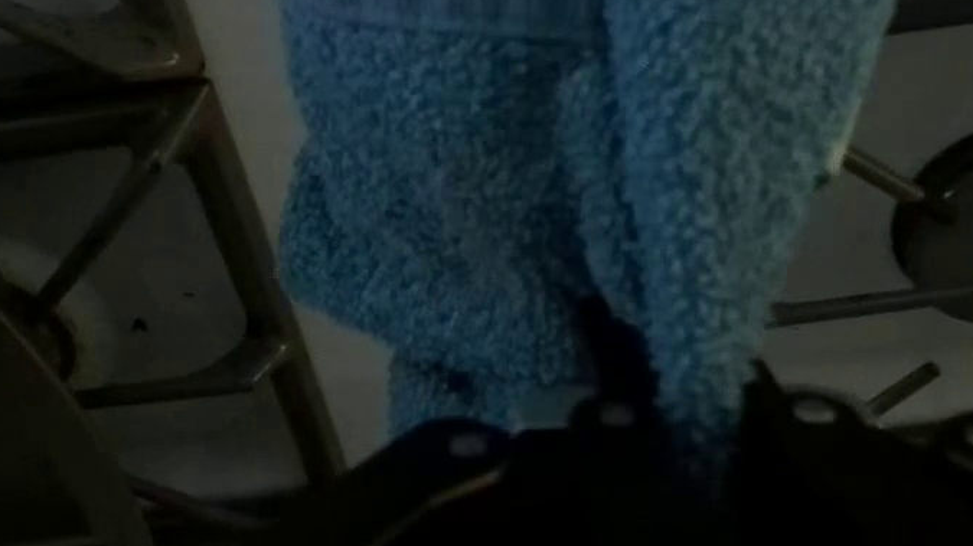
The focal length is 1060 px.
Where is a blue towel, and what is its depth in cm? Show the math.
Location: (538, 177)
Endpoints: (293, 86), (864, 86)
Span in the image = 864 − 293 = 571 px
Actual span ≈ 8.0 cm
Distance = focal length × actual span ÷ span in the image = 1060 × 8.0 ÷ 571 = 14.9 cm
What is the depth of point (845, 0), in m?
0.119
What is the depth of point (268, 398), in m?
0.440
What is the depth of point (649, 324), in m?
0.133
